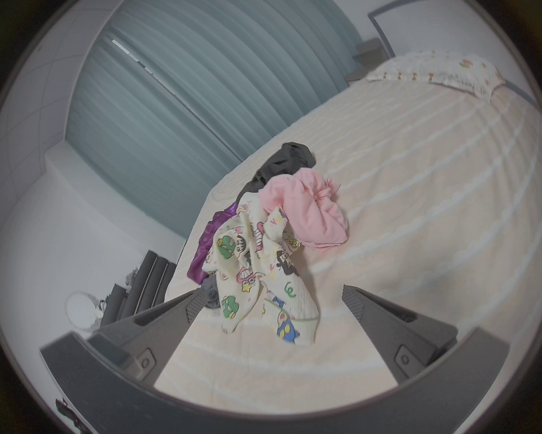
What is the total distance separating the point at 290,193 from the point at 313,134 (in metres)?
0.49

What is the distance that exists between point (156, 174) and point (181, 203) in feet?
1.64

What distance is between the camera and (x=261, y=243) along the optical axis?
0.830ft

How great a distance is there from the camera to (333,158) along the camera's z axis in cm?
38.8

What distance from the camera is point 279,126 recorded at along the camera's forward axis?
120.6 cm

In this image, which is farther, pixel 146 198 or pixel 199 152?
pixel 146 198

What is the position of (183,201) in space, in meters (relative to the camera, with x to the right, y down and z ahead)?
(-1.155, -0.207, 1.748)

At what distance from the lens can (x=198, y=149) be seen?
130.1cm

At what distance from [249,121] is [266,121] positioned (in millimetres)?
153

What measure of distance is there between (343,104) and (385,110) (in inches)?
12.61

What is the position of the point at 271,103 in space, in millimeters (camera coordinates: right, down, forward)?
(7, -983, 1071)

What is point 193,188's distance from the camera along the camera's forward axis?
1.62 meters

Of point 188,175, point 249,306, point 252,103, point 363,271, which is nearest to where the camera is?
point 363,271

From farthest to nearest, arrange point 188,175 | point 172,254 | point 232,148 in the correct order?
point 172,254
point 188,175
point 232,148

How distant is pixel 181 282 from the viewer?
0.58m

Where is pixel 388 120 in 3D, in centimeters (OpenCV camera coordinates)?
(35.9, -29.4, 31.5)

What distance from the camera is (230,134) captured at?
123.6cm

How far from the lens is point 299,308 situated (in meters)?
0.18

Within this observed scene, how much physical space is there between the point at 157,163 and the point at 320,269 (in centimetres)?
191.6

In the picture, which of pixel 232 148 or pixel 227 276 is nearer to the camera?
pixel 227 276

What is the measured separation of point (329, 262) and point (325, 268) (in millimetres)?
10

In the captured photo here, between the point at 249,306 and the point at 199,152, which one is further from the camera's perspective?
the point at 199,152

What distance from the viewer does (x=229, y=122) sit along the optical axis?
3.813 ft
